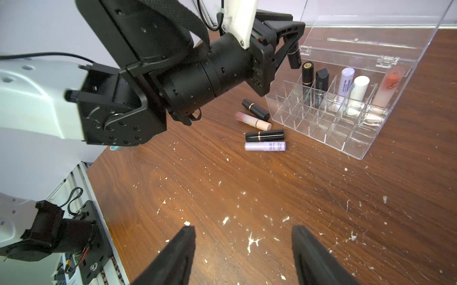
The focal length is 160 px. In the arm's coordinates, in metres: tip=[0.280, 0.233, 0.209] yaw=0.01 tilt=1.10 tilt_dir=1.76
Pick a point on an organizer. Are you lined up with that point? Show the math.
Organizer: at (328, 142)
Spot straight below the gripper: (279, 251)
Offset right in the picture ~ 0.111 m
Offset up in the picture ~ 0.154 m
Picture right, in the arm's axes = (cos(yaw), sin(yaw)) = (cos(0.01), sin(0.01)) = (1.000, 0.010)
Picture up, in the arm's axes = (-sin(yaw), cos(yaw)) = (-0.010, 1.000)
Move = offset right * picture right + offset up * picture up = 0.111 * (1.000, 0.010) + 0.154 * (-0.010, 1.000) = (0.109, 0.155) m
Goal = tip + move = (0.280, 0.233) + (0.109, 0.155) = (0.389, 0.388) m
Distance to move = sqrt(0.109**2 + 0.155**2) = 0.189 m
Lined up (within 0.02 m)? 0.189 >= 0.02, so no
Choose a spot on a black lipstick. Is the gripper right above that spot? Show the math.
Black lipstick: at (294, 60)
Spot straight below the gripper: (279, 251)
Offset right in the picture ~ 0.077 m
Offset up in the picture ~ 0.251 m
Picture right, in the arm's axes = (cos(yaw), sin(yaw)) = (cos(0.01), sin(0.01)) = (1.000, 0.010)
Picture up, in the arm's axes = (-sin(yaw), cos(yaw)) = (-0.010, 1.000)
Move = offset right * picture right + offset up * picture up = 0.077 * (1.000, 0.010) + 0.251 * (-0.010, 1.000) = (0.074, 0.252) m
Goal = tip + move = (0.280, 0.233) + (0.074, 0.252) = (0.354, 0.485) m
Distance to move = sqrt(0.074**2 + 0.252**2) = 0.263 m
Lined up (within 0.02 m)? 0.263 >= 0.02, so no
